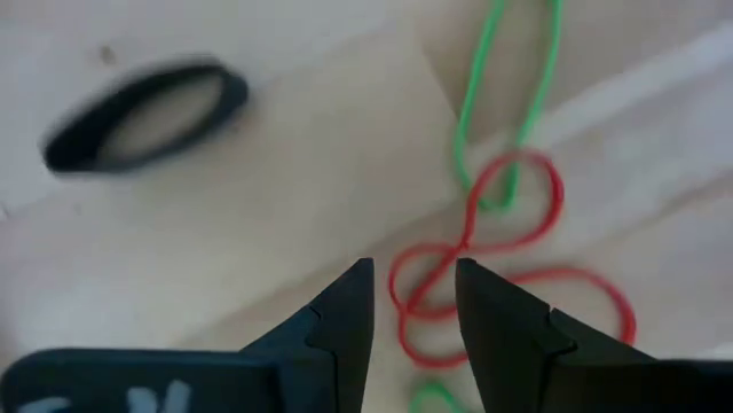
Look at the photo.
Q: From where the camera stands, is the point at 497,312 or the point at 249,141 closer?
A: The point at 497,312
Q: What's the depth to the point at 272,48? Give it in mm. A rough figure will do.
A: 121 mm
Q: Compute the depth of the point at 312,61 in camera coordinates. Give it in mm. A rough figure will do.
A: 121 mm
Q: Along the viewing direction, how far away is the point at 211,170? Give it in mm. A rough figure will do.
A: 124 mm
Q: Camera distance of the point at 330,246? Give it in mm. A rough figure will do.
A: 124 mm
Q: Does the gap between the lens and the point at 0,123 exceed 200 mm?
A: Nope
